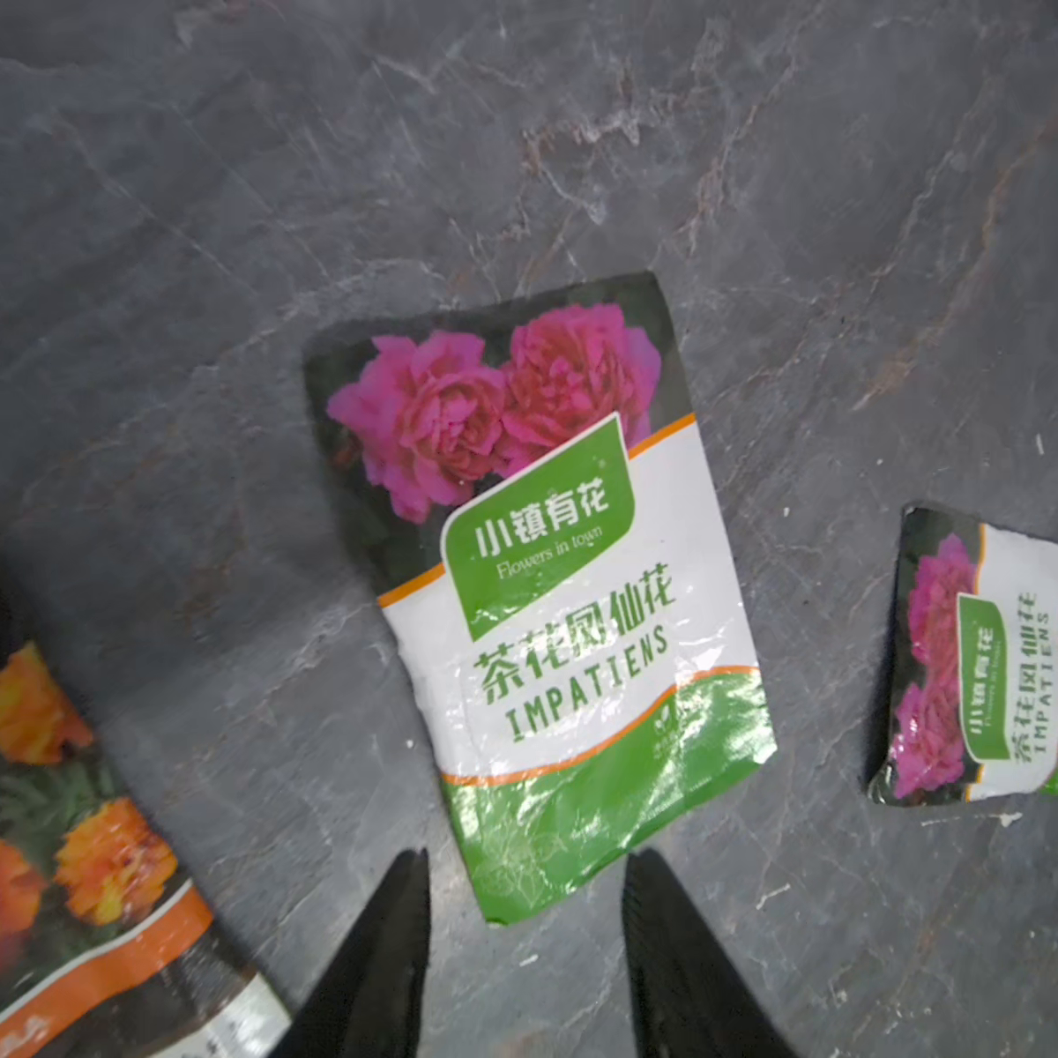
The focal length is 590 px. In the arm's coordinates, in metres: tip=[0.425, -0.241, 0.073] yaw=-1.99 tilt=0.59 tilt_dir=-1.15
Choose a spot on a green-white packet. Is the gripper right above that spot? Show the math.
Green-white packet: at (1003, 600)
Where the gripper would land: (430, 741)
Gap right in the image ≈ 0.240 m
Gap up in the image ≈ 0.018 m
Image right, in the arm's axes = (cos(yaw), sin(yaw)) = (cos(-1.99), sin(-1.99)) = (-0.407, -0.913)
Image up, in the arm's axes = (-sin(yaw), cos(yaw)) = (0.913, -0.407)
Move = gap right · image right + gap up · image up = 0.240 · (-0.407, -0.913) + 0.018 · (0.913, -0.407) = (-0.081, -0.226) m
Goal = tip + move = (0.425, -0.241) + (-0.081, -0.226) = (0.344, -0.467) m
Distance to move = √((-0.081)² + (-0.226)²) = 0.240 m
Lined up (within 0.02 m)? 0.240 ≥ 0.02, so no
